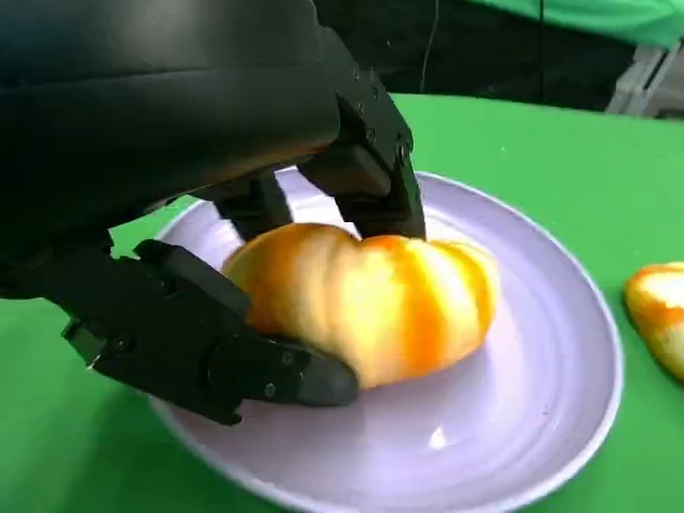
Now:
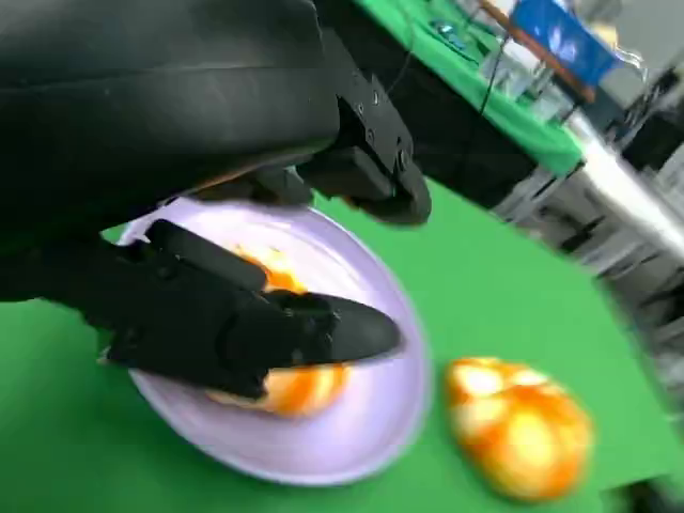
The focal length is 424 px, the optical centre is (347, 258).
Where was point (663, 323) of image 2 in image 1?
out of view
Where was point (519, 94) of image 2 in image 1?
out of view
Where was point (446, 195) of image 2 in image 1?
[538, 112]
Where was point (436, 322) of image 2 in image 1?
[584, 242]
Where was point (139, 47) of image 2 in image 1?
on the gripper
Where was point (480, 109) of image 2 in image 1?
[539, 16]
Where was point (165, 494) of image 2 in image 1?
out of view
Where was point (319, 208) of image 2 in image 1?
hidden
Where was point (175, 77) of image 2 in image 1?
on the gripper
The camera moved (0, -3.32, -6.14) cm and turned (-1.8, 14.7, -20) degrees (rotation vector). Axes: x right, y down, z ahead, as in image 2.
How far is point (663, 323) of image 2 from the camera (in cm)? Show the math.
Match in image 1: out of view, so can't triangulate
Estimated depth ≈ 253.0 cm
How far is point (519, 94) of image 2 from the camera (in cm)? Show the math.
Match in image 1: out of view, so can't triangulate
Estimated depth ≈ 83.7 cm
